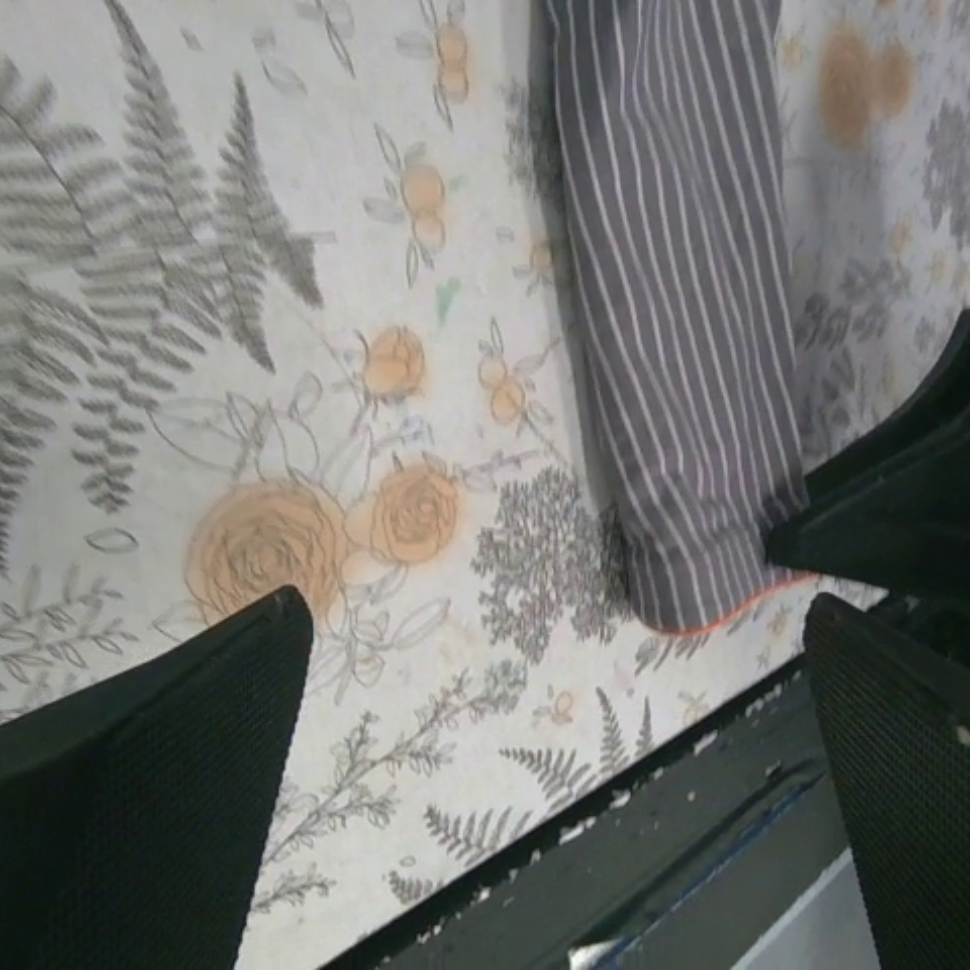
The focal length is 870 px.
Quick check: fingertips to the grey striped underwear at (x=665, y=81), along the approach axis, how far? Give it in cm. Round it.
I'd say 18cm.
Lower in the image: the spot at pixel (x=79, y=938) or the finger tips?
In the image, the spot at pixel (x=79, y=938) appears lower than the finger tips.
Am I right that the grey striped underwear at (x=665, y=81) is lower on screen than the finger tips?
No.
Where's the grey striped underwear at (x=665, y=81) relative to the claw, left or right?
I'd say right.
